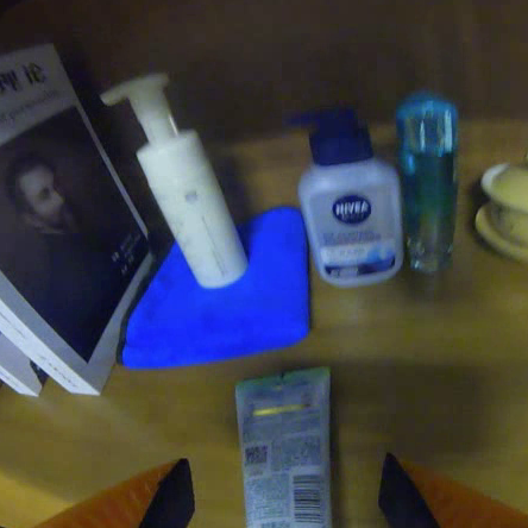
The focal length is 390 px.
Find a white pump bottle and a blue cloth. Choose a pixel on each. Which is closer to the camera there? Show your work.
White pump bottle: at (173, 161), depth ≈ 21.4 cm
Blue cloth: at (194, 325), depth ≈ 24.9 cm
Compare the depths: 21.4 < 24.9
Closer to the camera: white pump bottle
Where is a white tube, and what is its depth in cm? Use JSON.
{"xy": [278, 402], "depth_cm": 19.7}
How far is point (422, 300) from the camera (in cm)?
25.2
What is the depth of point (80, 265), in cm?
24.1
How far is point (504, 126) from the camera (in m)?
0.243
